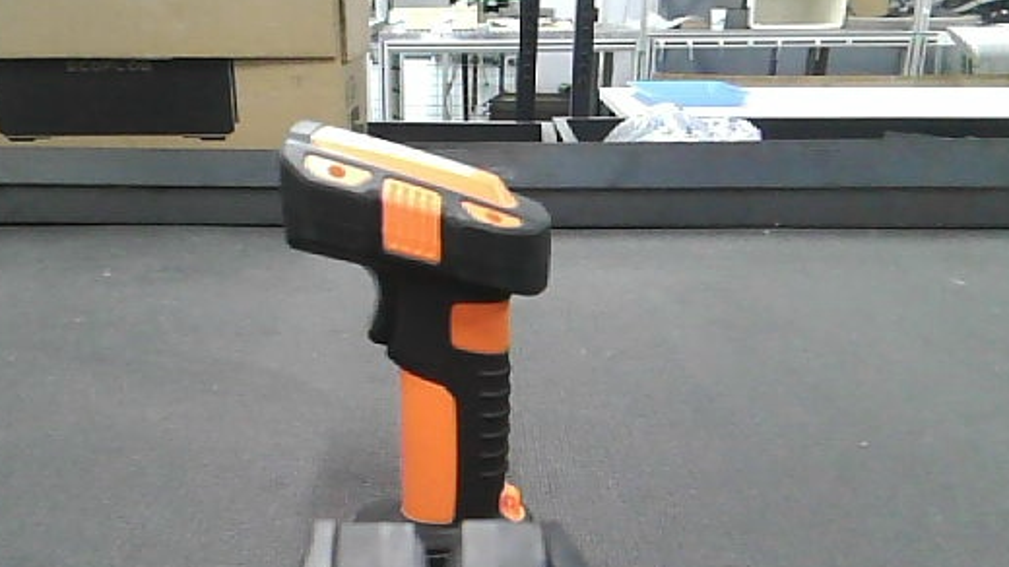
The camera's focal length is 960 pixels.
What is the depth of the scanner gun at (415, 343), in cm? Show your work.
Actual size ≈ 14.7 cm
Edges: (415, 148), (415, 519)
Size in pixels = 519 − 148 = 371 px
Depth = focal length × actual size ÷ size in pixels = 960 × 14.7 ÷ 371 = 38.0 cm
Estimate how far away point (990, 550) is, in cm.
42.1
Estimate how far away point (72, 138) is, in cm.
100.6
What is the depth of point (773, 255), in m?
0.862
